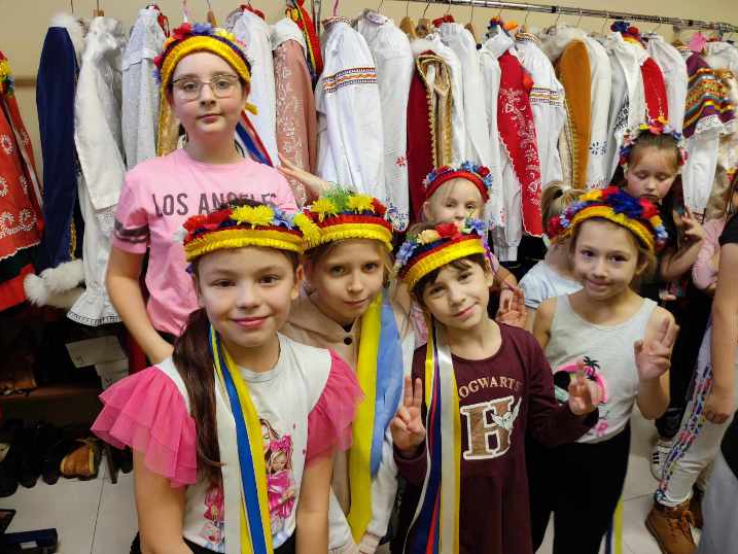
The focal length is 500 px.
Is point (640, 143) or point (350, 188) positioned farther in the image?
point (640, 143)

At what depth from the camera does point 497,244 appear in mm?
2186

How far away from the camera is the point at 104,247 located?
176 cm

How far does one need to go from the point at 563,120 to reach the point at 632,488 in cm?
162

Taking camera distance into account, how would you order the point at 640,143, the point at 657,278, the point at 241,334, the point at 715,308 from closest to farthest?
the point at 241,334 → the point at 715,308 → the point at 640,143 → the point at 657,278

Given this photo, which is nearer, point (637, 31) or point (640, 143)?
point (640, 143)

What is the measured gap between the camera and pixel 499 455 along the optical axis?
1.24m

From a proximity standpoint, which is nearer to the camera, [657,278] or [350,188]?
[350,188]

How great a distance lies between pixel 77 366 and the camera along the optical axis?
6.98ft

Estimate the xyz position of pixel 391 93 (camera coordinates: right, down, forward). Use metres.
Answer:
(0.09, -0.72, 1.97)

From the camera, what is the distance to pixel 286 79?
6.10 ft

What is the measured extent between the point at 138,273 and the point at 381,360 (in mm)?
667

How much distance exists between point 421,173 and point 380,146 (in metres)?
0.24

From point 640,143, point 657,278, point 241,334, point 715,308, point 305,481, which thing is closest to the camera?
point 241,334

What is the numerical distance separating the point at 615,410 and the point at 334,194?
97 centimetres

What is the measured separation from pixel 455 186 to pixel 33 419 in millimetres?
2423

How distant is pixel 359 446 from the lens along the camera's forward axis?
1226mm

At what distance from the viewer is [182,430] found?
0.92 meters

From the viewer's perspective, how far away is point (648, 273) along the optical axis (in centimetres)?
201

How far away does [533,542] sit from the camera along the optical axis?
157cm

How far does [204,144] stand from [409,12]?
5.61 ft

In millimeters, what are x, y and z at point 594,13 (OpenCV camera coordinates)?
(1084, -1264, 2417)

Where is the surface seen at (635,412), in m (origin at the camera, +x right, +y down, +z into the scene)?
(1.44, 0.73, 2.71)
